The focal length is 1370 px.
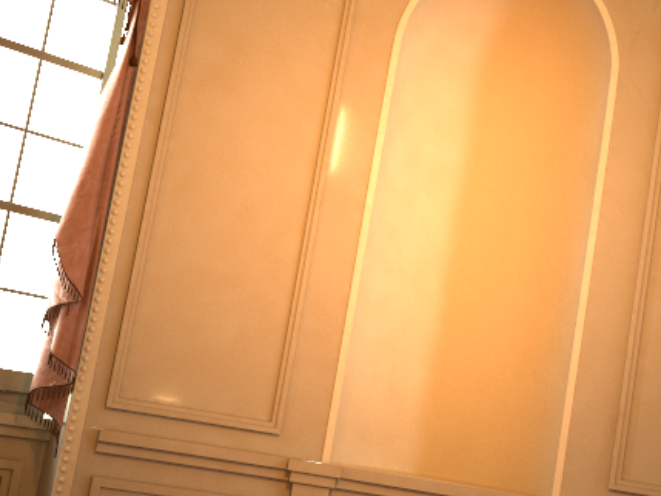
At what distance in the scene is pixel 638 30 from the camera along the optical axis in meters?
5.65

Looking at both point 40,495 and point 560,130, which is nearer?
point 40,495

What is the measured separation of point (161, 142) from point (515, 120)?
1646mm

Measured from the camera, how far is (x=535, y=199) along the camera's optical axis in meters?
6.03

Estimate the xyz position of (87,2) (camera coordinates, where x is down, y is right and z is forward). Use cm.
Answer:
(-101, -100, 565)

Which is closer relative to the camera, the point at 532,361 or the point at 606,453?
the point at 606,453

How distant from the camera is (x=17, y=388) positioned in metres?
5.48

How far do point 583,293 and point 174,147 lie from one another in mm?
1759

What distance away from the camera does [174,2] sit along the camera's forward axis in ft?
18.3

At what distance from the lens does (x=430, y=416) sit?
6.00 meters

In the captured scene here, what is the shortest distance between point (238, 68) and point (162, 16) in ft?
1.21

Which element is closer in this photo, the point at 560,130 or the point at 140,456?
the point at 140,456

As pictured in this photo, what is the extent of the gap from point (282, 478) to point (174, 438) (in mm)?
456

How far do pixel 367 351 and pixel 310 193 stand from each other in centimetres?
74

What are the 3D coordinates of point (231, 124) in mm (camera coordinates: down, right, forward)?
(-508, -402, 5611)

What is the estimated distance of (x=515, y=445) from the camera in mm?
5847

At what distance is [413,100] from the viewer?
600 cm

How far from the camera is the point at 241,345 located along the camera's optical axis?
5545 millimetres

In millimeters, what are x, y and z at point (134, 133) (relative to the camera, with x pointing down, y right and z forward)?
(-459, -778, 5492)

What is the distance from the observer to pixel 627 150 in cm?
558

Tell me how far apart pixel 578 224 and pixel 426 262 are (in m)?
0.71
